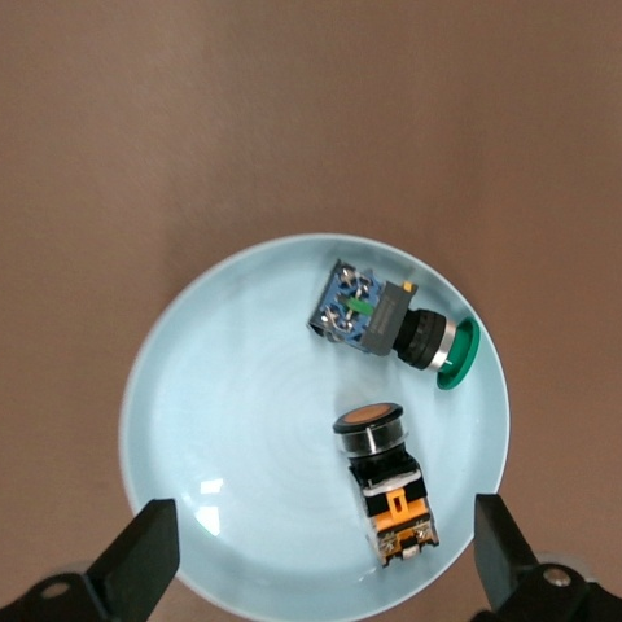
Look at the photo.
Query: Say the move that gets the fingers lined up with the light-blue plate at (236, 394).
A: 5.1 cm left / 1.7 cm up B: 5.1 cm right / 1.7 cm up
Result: A
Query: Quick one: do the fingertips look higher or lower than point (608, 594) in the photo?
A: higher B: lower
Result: A
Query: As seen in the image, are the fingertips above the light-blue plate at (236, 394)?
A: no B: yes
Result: A
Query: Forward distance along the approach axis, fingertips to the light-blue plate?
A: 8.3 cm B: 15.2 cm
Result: A
